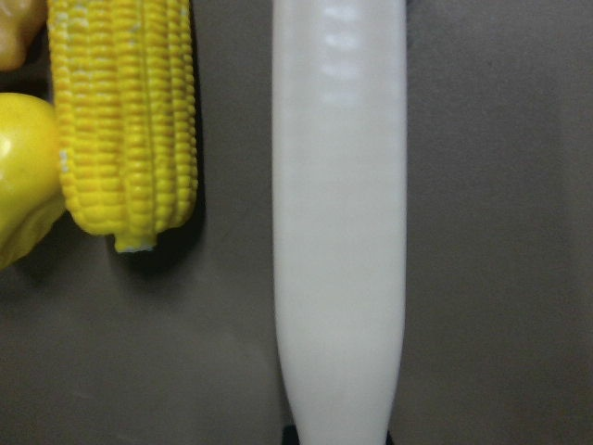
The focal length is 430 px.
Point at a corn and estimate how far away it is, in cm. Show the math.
Pixel: (122, 65)
Endpoints: (58, 127), (193, 120)
Size in the image = sqrt((193 - 58)^2 + (127 - 120)^2) = 135 px
Actual size: about 4.9 cm
Distance from the camera = focal length * actual size / size in the image = 430 * 4.9 / 135 = 15.6 cm
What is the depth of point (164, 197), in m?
0.163
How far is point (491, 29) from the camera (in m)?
0.166
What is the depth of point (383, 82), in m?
0.117
